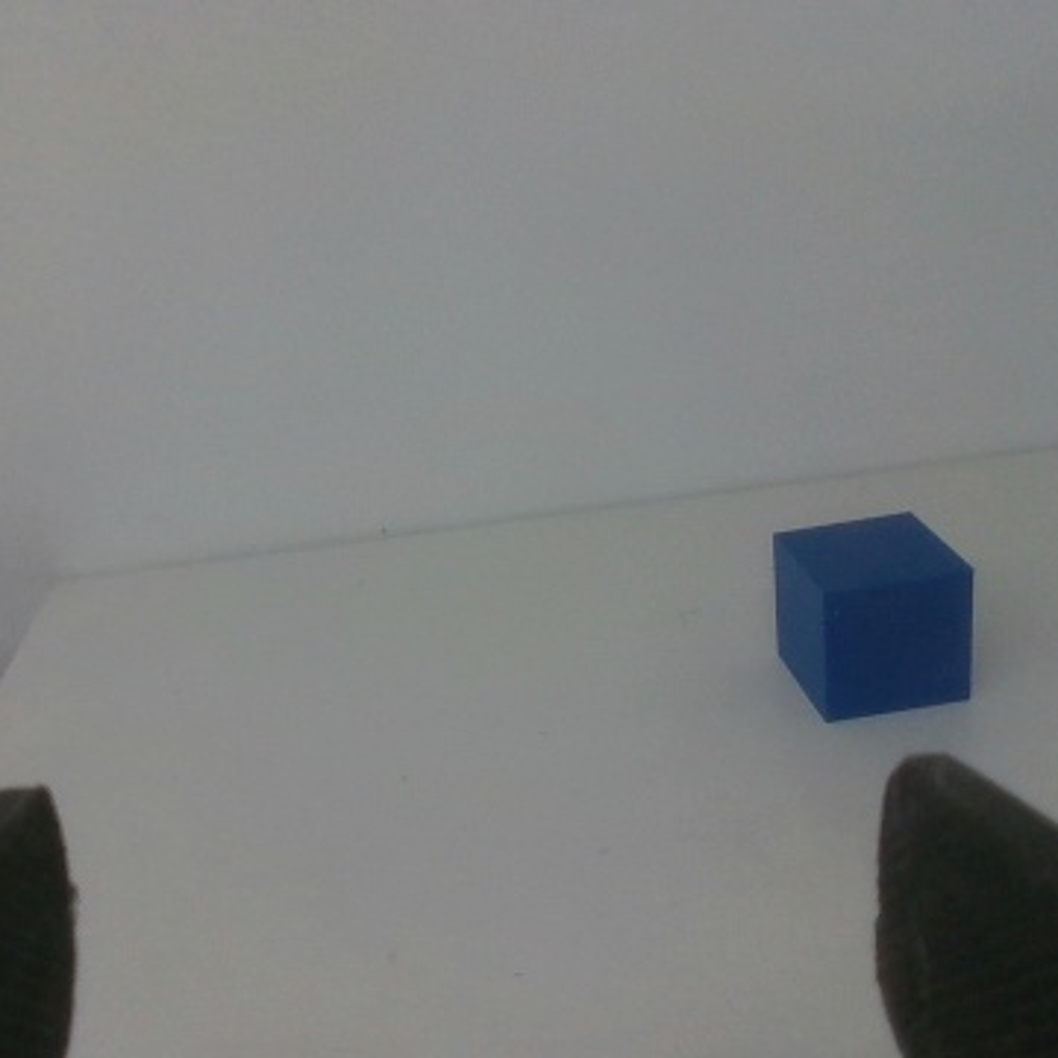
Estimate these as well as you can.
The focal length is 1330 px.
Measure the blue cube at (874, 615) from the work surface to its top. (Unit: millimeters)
51
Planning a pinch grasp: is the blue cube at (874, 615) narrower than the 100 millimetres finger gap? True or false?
true
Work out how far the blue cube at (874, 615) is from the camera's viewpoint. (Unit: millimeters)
424
